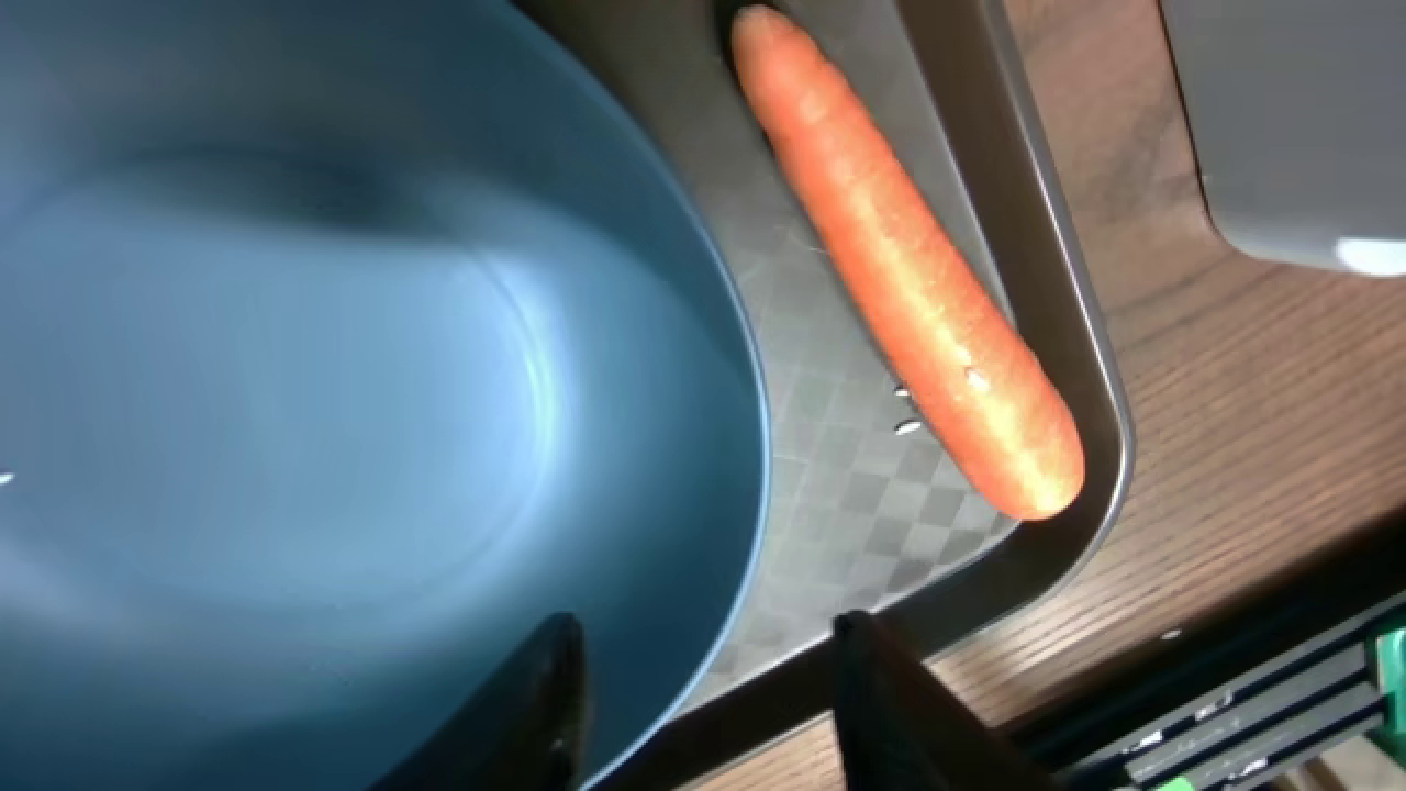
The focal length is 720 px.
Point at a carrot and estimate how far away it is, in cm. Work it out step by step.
Pixel: (963, 363)
Opposite edges: (851, 294), (944, 231)
Span in pixels = sqrt((944 - 851)**2 + (294 - 231)**2) = 112 px
Physical span ~ 2.3 cm
Depth = focal length * physical span / span in pixels = 720 * 2.3 / 112 = 14.8 cm
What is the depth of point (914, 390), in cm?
16.8
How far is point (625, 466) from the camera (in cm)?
15.9
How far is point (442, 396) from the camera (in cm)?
16.3
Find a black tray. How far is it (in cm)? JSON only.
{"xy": [890, 541], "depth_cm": 20.6}
